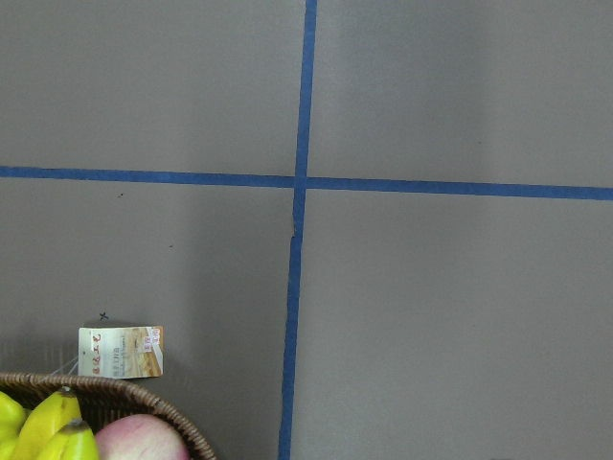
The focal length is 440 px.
1. Would the spot at (559, 213) be more than 0.75 m from the camera in this shot? Reply YES or NO.
NO
2. camera to the spot at (56, 176) distance pls
In m, please. Number only.
0.400
3. How far is the spot at (196, 137) from where the picture was taken (m)? Number only.
0.389
4. Length of the straight line joining the spot at (356, 98) and the spot at (196, 137) (m)? Number only.
0.143
5. How much distance lies between the spot at (438, 27) and the spot at (559, 213), point to point (m)? Number only.
0.184
6. what depth is the spot at (356, 98) at
In m, please. Number only.
0.377
